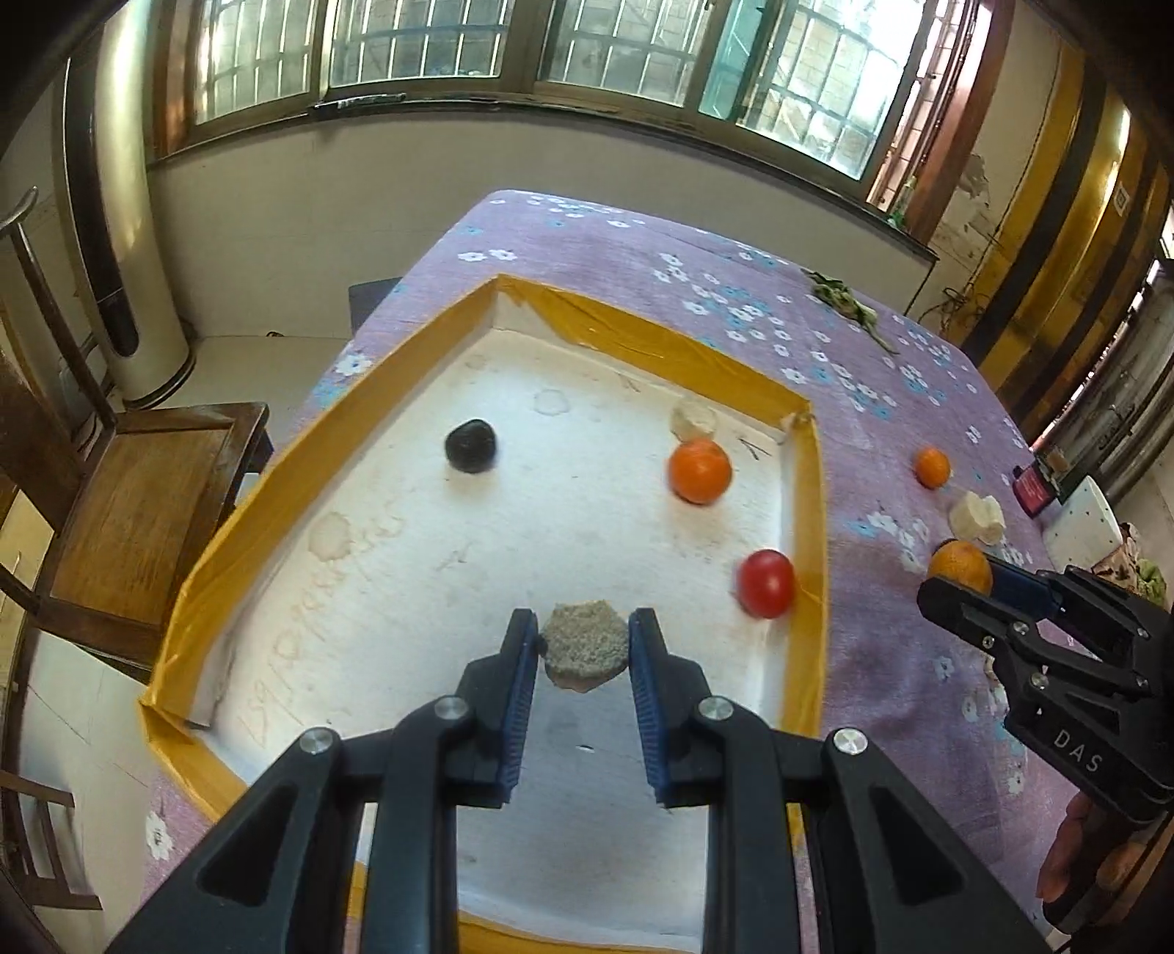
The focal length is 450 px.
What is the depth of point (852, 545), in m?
0.244
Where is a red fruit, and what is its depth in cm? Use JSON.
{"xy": [764, 574], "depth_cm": 19.4}
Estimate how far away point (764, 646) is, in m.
0.198
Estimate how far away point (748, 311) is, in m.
0.420
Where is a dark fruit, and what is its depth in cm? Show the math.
Pixel: (470, 448)
Edge pixels: (470, 420), (470, 473)
Size in pixels = 473 − 420 = 53 px
Real size ≈ 2.6 cm
Distance from the camera = focal length × real size / size in pixels = 450 × 2.6 / 53 = 22.1 cm
